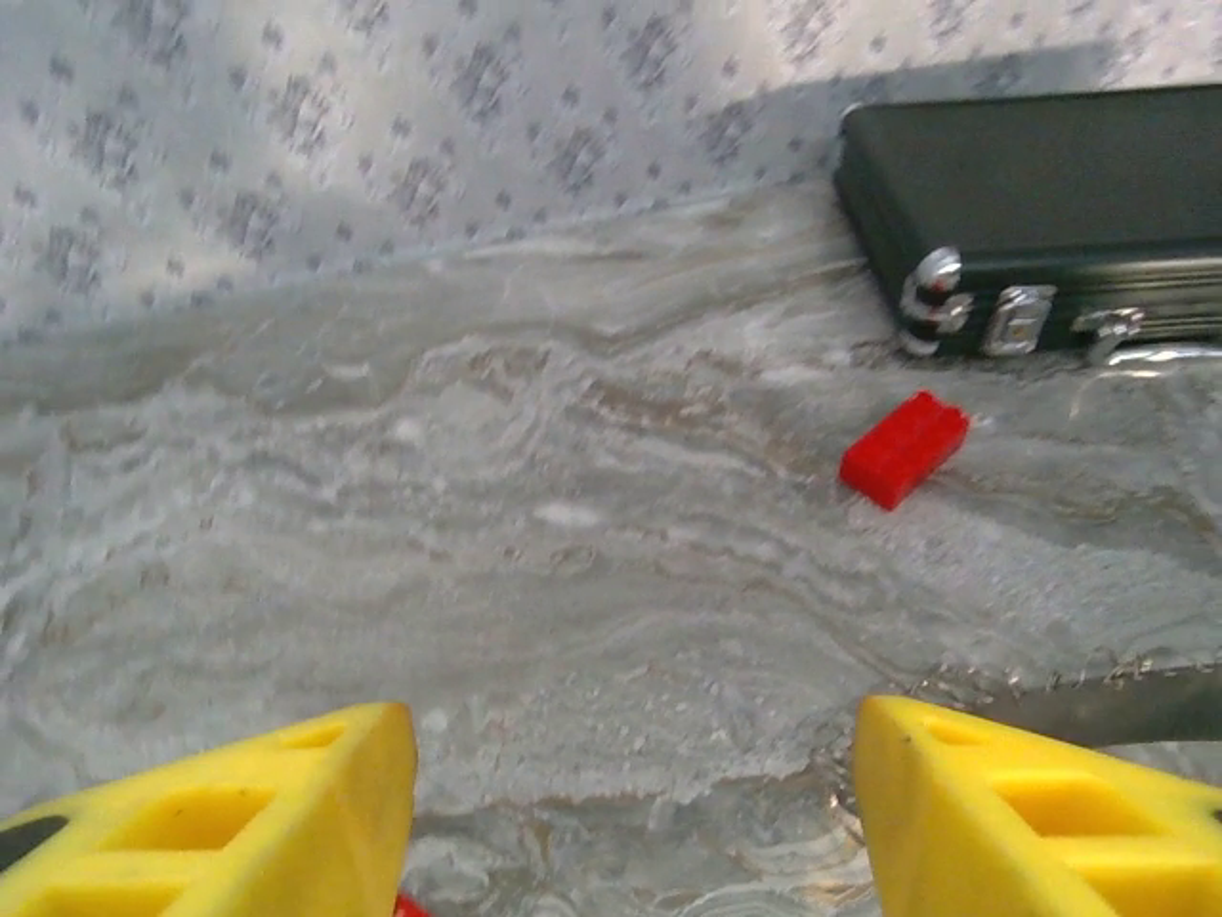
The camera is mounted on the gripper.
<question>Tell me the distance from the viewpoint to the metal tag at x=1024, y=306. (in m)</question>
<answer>0.385 meters</answer>
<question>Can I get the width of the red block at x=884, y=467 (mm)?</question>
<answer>33 millimeters</answer>
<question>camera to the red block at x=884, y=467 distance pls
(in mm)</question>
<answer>355 millimeters</answer>
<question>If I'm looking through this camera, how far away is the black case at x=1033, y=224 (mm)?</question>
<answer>397 millimeters</answer>
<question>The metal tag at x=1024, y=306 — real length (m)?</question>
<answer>0.040 meters</answer>
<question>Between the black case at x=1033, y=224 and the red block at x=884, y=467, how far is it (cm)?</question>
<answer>16.6 centimeters</answer>
